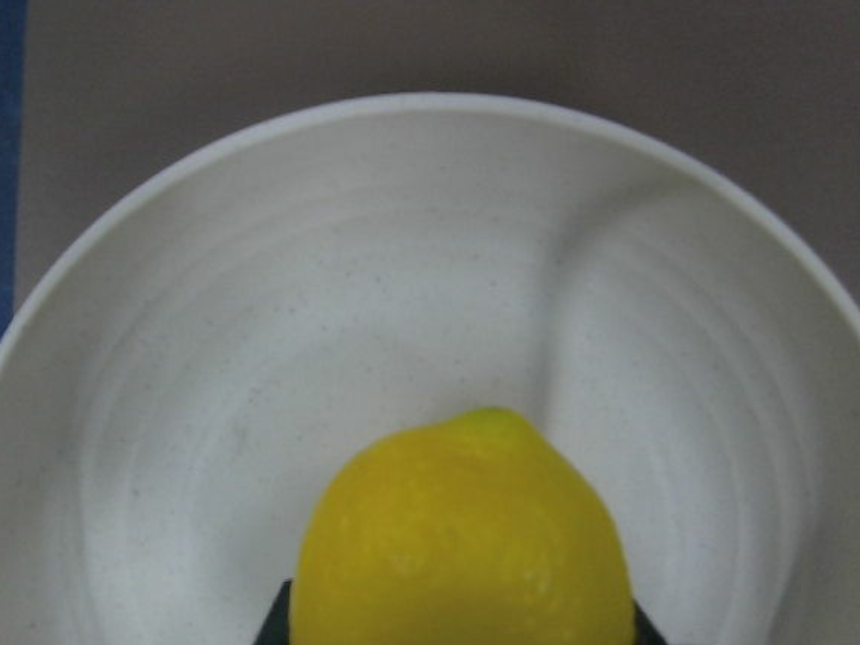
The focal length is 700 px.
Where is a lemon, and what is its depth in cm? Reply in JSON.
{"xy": [460, 589], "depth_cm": 11.9}
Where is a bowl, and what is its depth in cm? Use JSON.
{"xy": [359, 270], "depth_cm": 15.1}
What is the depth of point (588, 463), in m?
0.16
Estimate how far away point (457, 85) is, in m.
0.15
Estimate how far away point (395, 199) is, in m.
0.14
